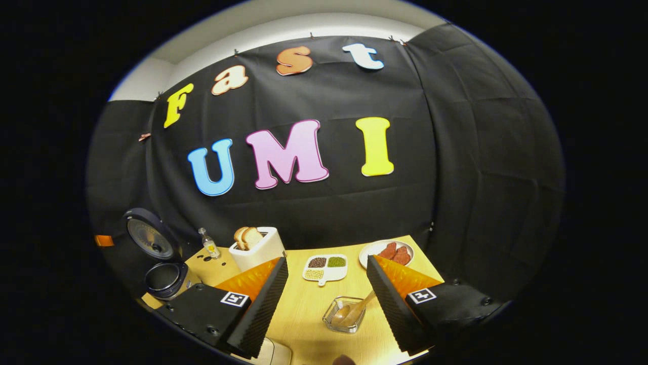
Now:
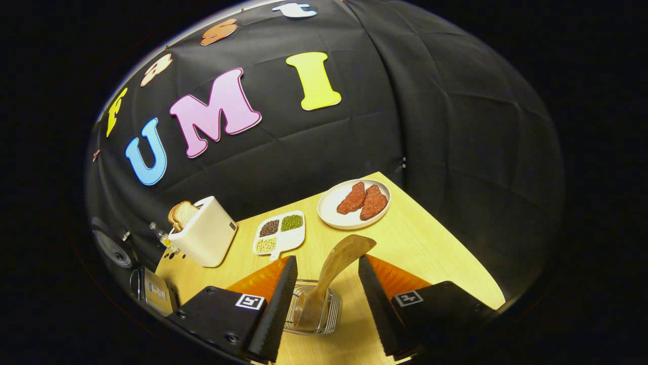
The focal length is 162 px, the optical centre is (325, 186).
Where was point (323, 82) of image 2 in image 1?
[382, 151]
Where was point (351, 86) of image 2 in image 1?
[403, 157]
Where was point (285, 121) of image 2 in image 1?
[346, 181]
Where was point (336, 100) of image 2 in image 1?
[389, 170]
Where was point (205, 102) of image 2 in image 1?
[283, 145]
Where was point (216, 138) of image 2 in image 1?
[287, 180]
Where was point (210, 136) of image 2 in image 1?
[281, 177]
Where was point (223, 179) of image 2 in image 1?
[282, 214]
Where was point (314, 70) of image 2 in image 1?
[377, 138]
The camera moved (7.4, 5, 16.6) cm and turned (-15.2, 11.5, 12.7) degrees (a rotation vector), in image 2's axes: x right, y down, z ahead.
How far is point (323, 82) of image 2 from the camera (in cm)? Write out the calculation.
Match in image 1: (382, 151)
Lens distortion: too large to triangulate
Depth ~ 51.4 cm
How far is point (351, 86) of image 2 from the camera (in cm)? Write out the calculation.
Match in image 1: (403, 157)
Lens distortion: too large to triangulate
Depth ~ 54.3 cm
